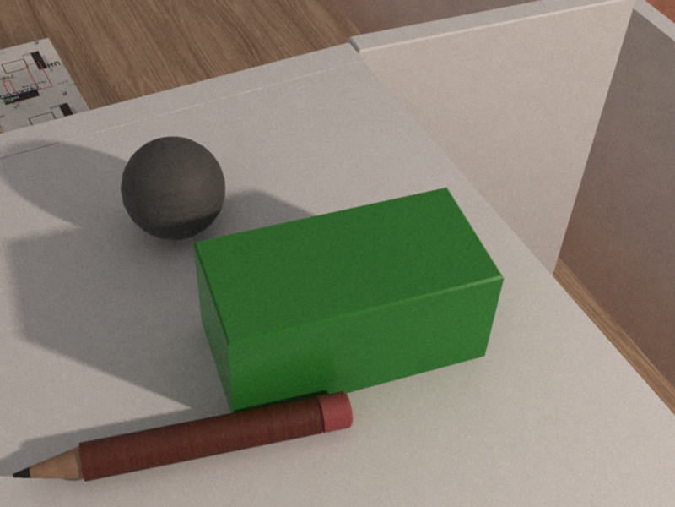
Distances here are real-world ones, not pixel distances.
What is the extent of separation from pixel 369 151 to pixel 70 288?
141mm

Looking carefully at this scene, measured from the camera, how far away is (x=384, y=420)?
0.32 meters

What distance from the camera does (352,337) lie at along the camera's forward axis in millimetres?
301

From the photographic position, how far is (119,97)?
43.77 inches

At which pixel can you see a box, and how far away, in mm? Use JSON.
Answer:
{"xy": [345, 299], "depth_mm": 297}

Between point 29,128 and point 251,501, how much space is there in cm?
20.9

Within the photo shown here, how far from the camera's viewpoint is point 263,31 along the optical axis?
47.93 inches

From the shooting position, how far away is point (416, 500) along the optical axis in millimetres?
297

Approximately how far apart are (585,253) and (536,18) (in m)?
0.66

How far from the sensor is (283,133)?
42.0cm

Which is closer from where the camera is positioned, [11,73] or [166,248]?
[166,248]

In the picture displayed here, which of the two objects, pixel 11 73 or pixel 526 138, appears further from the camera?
pixel 11 73

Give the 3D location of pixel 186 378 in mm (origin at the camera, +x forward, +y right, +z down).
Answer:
(326, -53, 43)

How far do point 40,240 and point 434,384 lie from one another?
16.4 cm

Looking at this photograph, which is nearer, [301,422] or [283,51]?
[301,422]

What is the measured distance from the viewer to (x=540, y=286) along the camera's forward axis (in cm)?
36.2

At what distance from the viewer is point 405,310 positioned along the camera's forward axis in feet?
0.99

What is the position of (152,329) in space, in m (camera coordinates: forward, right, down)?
(0.340, -0.067, 0.028)
